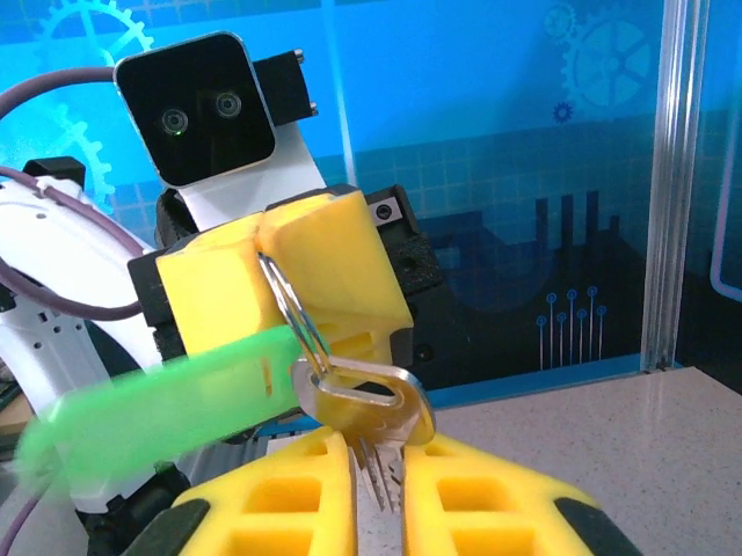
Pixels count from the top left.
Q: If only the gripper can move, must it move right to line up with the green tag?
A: no
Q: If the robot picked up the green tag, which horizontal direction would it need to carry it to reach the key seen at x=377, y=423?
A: right
